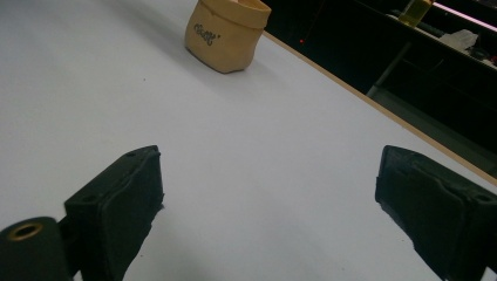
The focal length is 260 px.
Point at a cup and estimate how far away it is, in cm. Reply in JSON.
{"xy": [226, 35], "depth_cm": 26.7}
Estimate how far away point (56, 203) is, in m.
0.125
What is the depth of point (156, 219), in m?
0.137
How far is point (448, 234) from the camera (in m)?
0.066
